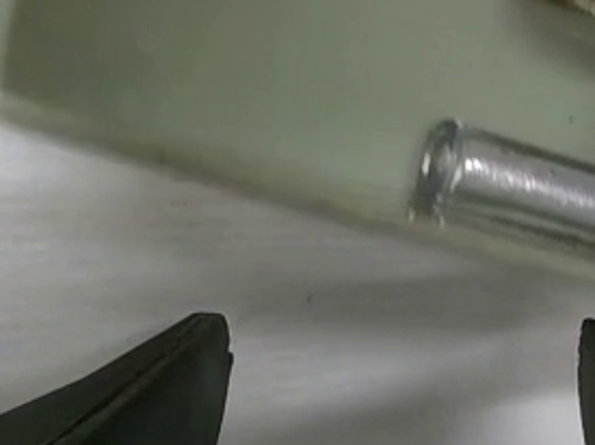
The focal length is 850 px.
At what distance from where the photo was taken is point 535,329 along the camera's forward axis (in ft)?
0.599

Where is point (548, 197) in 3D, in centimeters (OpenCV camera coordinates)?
(3.9, -0.4, 12.8)

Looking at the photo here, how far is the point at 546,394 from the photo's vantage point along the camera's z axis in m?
0.185

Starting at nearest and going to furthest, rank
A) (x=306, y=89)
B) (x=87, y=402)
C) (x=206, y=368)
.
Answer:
(x=87, y=402)
(x=206, y=368)
(x=306, y=89)

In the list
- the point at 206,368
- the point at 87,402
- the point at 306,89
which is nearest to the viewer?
the point at 87,402

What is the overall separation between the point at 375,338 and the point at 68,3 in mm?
85

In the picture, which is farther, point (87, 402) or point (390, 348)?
point (390, 348)

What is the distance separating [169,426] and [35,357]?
1.92 inches

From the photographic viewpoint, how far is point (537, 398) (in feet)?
0.606

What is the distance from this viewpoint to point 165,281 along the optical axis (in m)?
0.165

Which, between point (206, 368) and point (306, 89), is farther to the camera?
point (306, 89)

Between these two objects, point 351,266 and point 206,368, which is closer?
point 206,368

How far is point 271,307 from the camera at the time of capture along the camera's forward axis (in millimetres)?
170

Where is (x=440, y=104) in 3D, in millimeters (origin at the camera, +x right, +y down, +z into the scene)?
(28, -23, 166)

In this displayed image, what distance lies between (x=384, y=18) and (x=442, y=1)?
1.2 centimetres

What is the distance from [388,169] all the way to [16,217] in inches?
2.69

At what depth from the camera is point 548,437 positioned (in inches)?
7.33

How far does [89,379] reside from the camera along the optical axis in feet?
0.377

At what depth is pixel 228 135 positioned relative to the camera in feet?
0.530

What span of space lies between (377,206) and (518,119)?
0.110ft

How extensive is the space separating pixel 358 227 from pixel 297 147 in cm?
2.1

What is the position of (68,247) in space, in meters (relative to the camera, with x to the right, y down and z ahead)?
(-0.041, 0.005, 0.162)

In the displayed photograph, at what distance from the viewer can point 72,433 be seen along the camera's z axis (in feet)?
0.315
